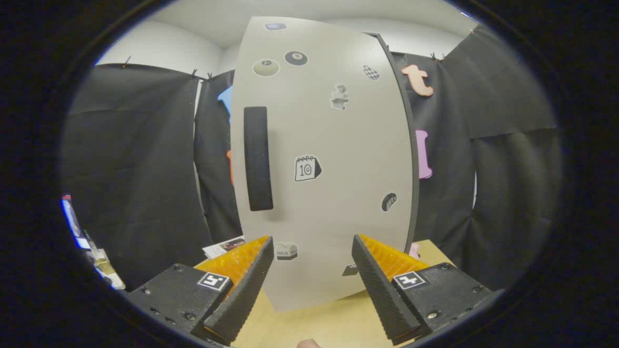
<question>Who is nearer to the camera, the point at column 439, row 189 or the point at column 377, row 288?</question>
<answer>The point at column 377, row 288, it seems.</answer>
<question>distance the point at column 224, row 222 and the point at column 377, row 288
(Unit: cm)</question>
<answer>Best guess: 100.2cm.</answer>
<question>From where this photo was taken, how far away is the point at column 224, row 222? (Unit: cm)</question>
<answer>Approximately 88.6cm.</answer>
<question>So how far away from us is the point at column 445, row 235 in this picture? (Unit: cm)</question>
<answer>Its depth is about 81.6cm.</answer>
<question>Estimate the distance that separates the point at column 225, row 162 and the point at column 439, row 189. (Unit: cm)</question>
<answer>My estimate is 125.4cm.</answer>
